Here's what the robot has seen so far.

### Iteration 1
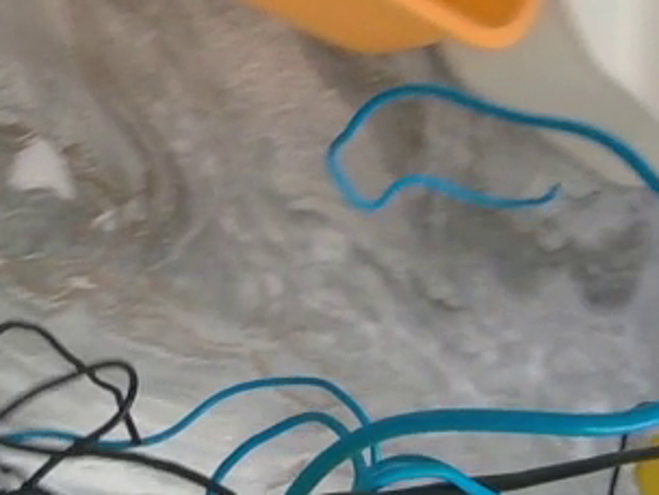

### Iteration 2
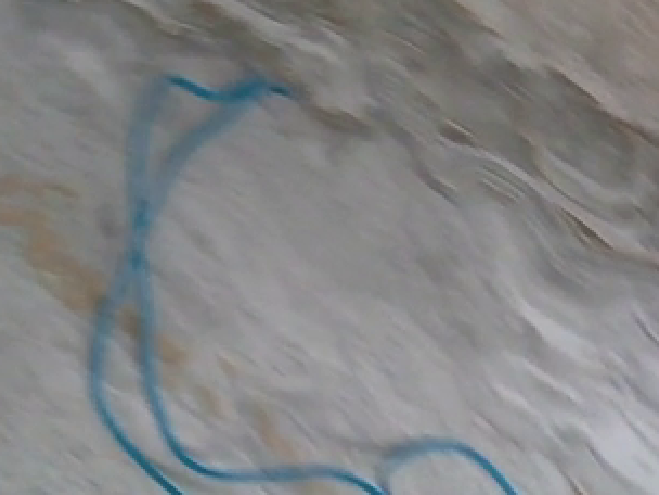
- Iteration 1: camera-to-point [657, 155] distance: 47.3 centimeters
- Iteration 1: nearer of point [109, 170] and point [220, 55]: Point [109, 170]
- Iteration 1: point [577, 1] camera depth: 53.6 centimeters
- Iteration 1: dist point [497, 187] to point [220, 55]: 19.2 centimeters
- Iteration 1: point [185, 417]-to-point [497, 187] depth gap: 16.5 centimeters
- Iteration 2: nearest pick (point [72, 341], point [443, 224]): Point [72, 341]
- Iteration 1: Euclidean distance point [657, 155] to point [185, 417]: 31.0 centimeters
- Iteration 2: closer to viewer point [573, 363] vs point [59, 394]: Point [59, 394]
